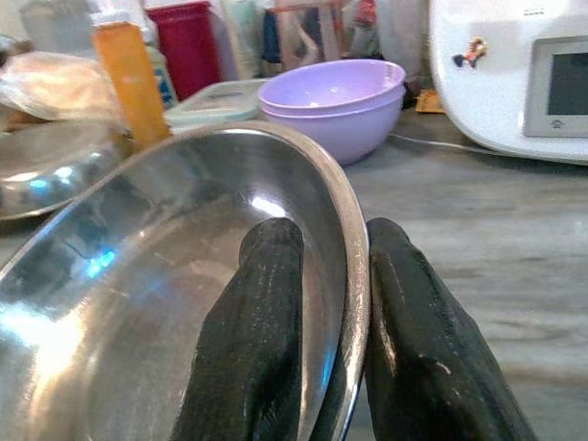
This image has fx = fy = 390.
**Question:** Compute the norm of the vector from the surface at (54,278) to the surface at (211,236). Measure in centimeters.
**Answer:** Taking depth into account, the surface at (54,278) and the surface at (211,236) are 7.2 cm apart.

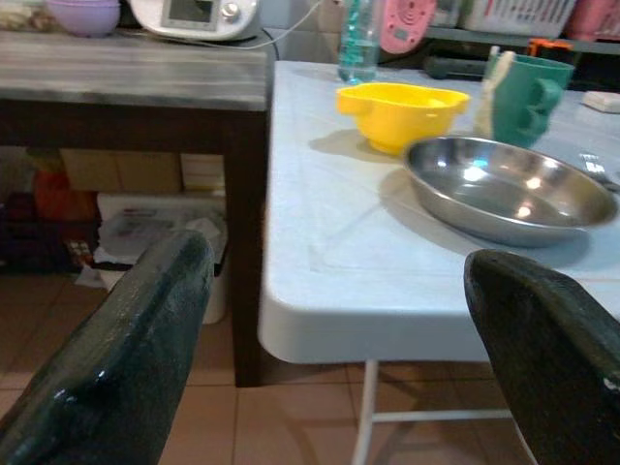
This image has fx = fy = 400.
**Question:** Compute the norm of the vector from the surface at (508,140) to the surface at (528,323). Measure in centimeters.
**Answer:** Taking depth into account, the surface at (508,140) and the surface at (528,323) are 40.1 cm apart.

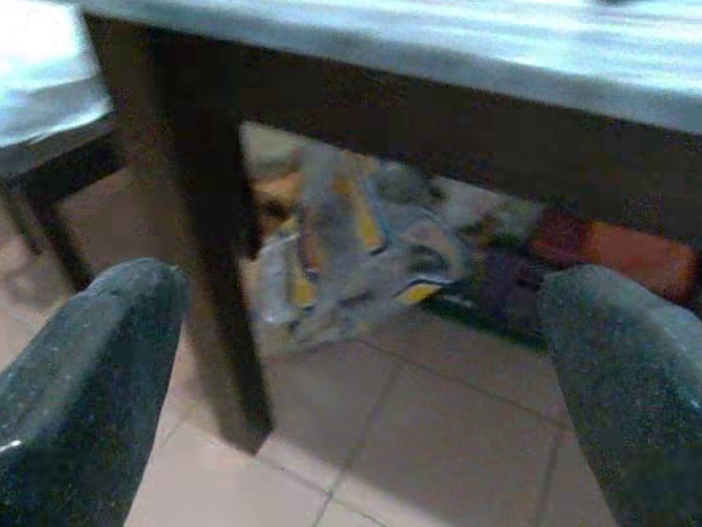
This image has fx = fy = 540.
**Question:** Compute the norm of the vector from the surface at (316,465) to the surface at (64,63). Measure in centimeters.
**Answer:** Taking depth into account, the surface at (316,465) and the surface at (64,63) are 68.2 cm apart.

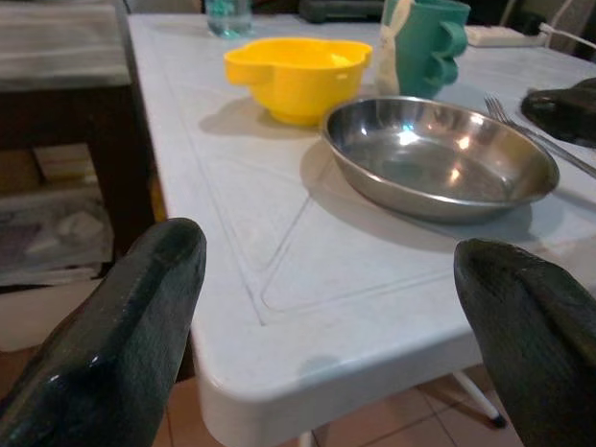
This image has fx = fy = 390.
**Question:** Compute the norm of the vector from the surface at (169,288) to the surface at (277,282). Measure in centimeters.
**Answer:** Taking depth into account, the surface at (169,288) and the surface at (277,282) are 11.7 cm apart.

